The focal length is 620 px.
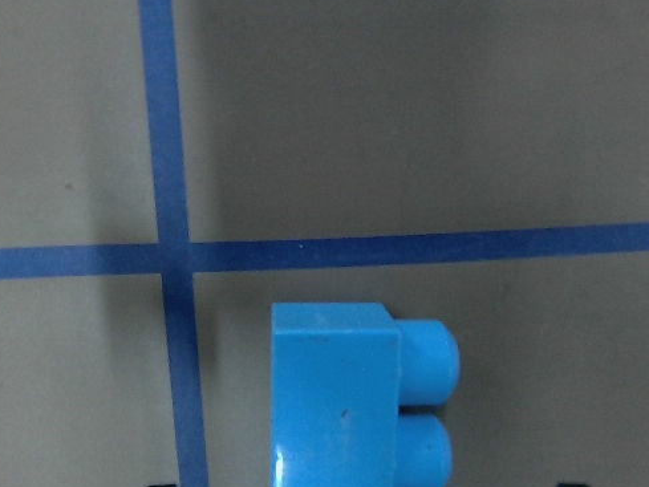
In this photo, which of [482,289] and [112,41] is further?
[482,289]

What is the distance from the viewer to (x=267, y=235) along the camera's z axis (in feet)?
0.702

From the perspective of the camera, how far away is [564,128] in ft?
0.697

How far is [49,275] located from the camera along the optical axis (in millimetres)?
210

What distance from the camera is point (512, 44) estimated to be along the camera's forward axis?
0.674ft

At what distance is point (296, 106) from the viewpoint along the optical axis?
20.5 centimetres

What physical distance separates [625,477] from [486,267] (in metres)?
0.109

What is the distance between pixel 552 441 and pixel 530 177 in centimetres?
10.4

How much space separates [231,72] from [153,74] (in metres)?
0.025

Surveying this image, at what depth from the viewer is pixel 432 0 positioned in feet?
0.659

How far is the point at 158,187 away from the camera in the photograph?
208 millimetres

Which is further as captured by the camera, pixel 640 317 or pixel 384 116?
pixel 640 317

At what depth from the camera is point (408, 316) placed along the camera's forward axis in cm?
22.3

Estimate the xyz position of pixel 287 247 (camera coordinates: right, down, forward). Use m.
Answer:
(-0.013, 0.001, 0.215)

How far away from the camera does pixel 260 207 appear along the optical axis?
0.212 meters

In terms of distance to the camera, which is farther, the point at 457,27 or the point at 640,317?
the point at 640,317

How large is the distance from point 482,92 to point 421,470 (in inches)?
5.00

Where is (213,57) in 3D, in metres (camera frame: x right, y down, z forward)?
(-0.035, -0.059, 0.200)

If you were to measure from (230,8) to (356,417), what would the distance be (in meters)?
0.133

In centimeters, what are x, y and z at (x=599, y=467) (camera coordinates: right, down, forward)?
(10.9, 8.9, 24.2)

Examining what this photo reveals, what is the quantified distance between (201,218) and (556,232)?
12.4cm
